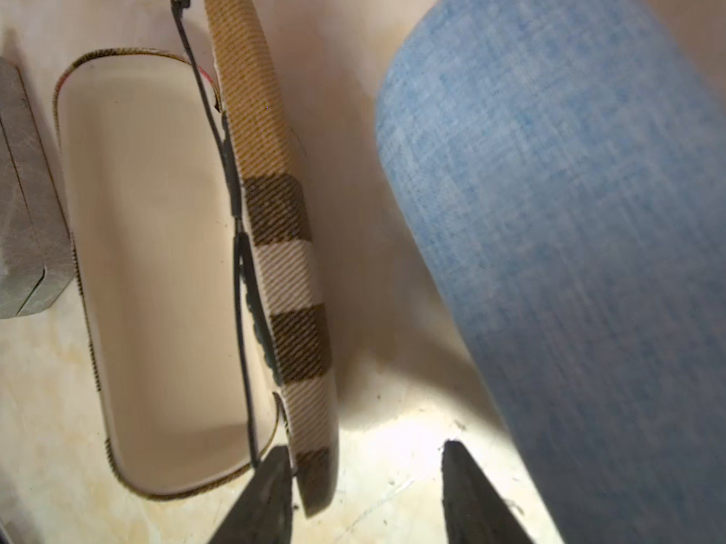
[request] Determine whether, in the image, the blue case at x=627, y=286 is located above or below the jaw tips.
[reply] In the image, the blue case at x=627, y=286 is above the jaw tips.
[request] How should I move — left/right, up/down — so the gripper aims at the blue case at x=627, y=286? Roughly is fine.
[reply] To point right at the blue case at x=627, y=286, I need to shift 5cm right and 6cm up.
